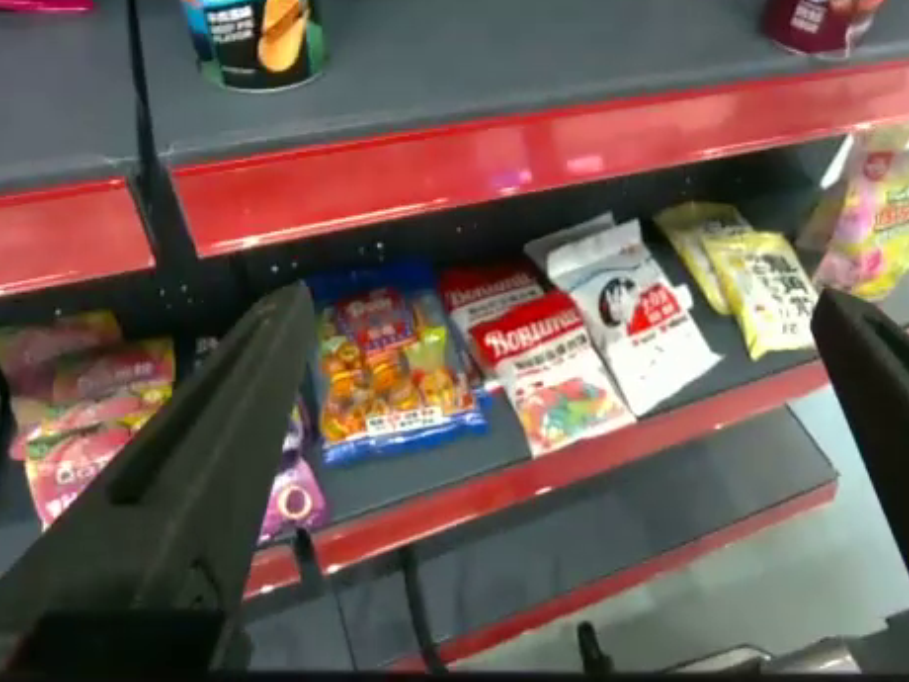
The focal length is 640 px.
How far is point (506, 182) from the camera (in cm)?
33.6
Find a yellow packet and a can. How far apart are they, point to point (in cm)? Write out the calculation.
Yellow packet: at (771, 297), depth ≈ 81.7 cm
Can: at (253, 12), depth ≈ 28.9 cm
Gap across the image ≈ 44.6 cm
Depth gap = 81.7 - 28.9 = 52.8 cm
Straight-line distance = √(gap across the image² + depth gap²) = √(44.6² + 52.8²) = 69.1 cm
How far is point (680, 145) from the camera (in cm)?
36.9
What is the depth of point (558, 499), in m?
1.071
